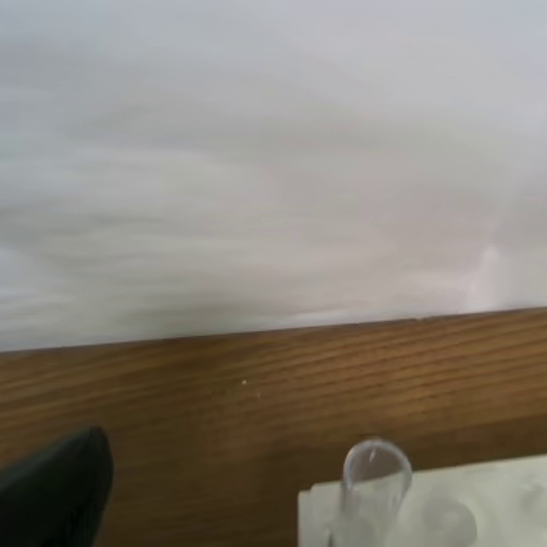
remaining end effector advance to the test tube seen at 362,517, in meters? 0.03 m
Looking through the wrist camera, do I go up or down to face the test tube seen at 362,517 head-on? down
